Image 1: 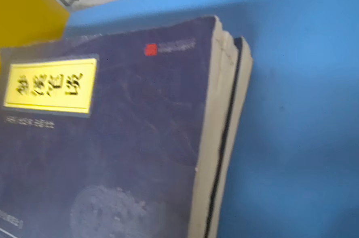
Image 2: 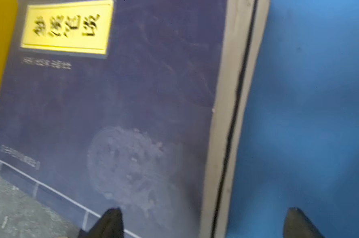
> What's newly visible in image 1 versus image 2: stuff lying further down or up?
up
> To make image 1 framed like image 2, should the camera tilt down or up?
down
